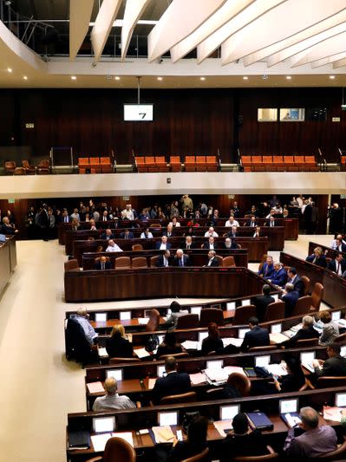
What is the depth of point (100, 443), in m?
4.527
